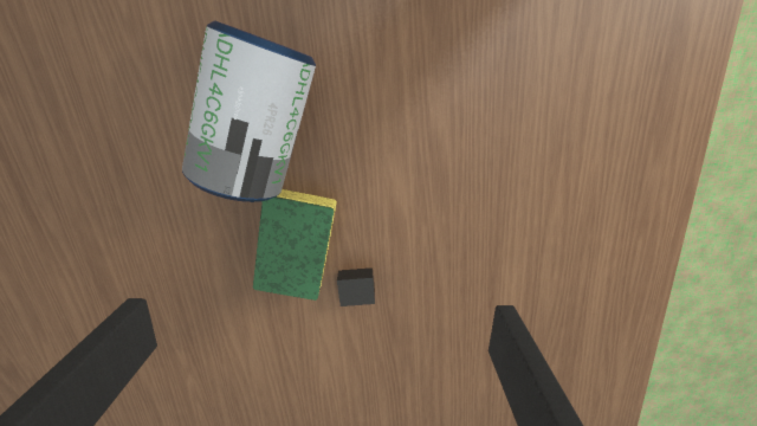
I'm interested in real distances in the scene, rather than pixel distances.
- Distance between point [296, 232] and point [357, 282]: 8 cm
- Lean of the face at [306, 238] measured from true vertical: 90°
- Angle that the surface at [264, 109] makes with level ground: 29°
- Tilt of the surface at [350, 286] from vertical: 90°
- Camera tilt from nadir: 21°
